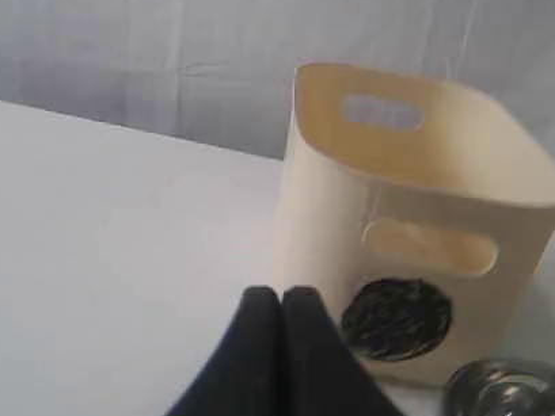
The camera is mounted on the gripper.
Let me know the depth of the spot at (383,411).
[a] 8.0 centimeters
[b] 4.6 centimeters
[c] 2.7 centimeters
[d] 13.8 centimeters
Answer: [a] 8.0 centimeters
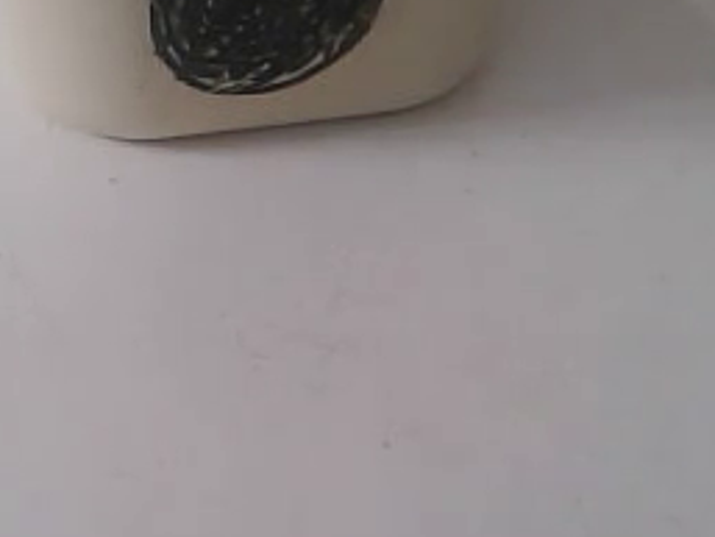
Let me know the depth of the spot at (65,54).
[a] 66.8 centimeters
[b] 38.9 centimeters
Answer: [b] 38.9 centimeters
